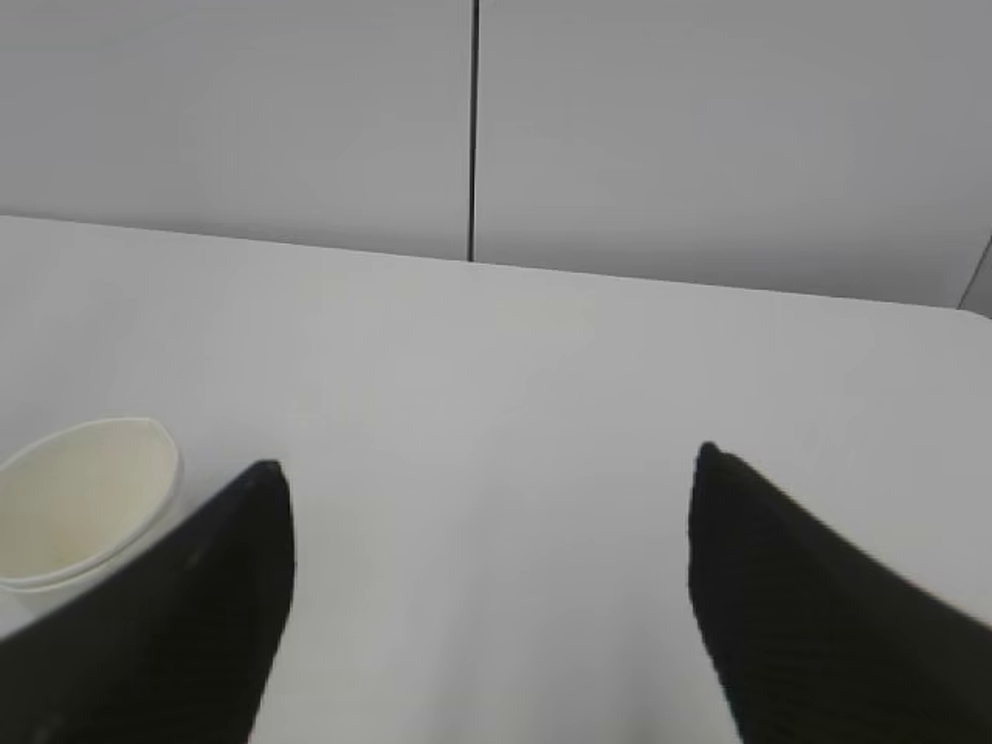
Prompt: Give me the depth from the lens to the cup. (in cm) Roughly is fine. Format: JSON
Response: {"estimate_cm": 32}

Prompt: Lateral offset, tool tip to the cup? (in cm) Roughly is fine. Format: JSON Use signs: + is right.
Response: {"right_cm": -17}

